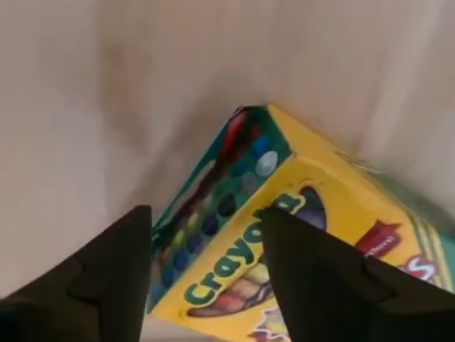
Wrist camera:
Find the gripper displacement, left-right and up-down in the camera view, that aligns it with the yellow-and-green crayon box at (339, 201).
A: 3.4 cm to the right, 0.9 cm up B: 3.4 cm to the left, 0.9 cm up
A
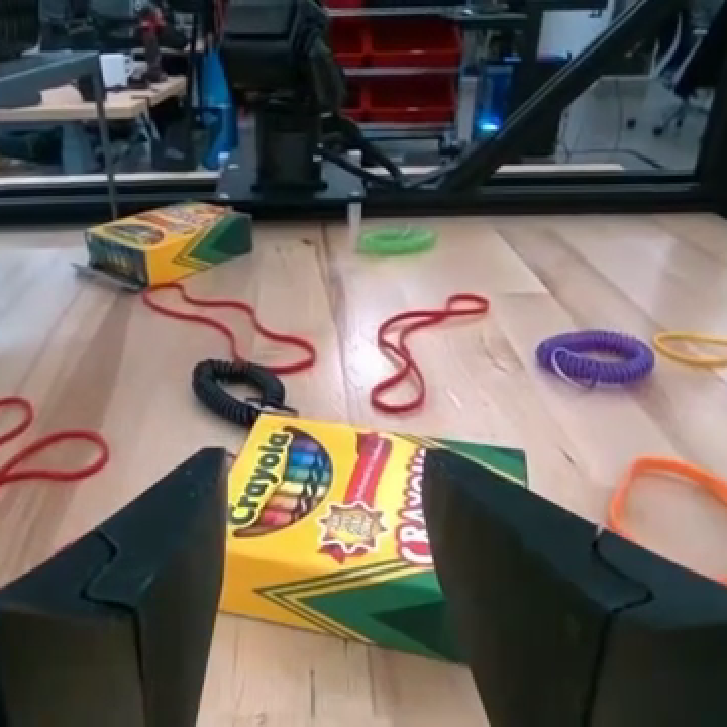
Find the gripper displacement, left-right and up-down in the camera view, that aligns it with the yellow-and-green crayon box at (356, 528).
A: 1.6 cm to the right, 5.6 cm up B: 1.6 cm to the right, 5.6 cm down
B
